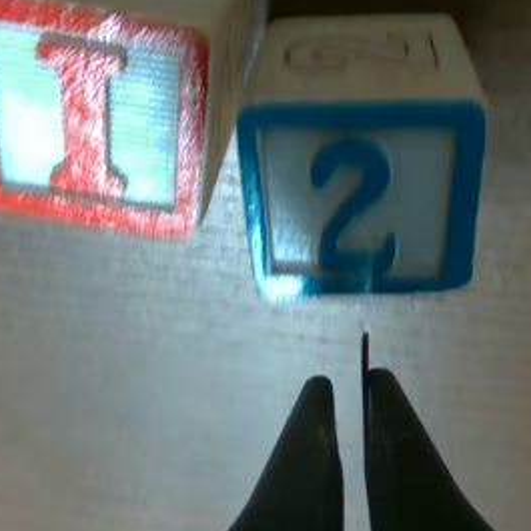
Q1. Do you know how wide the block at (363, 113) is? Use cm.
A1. 2.8 centimeters

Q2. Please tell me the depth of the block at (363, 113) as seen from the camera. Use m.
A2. 0.074 meters

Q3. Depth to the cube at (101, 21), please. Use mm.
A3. 69 millimeters

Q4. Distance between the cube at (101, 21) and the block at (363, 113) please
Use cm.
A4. 3.0 centimeters

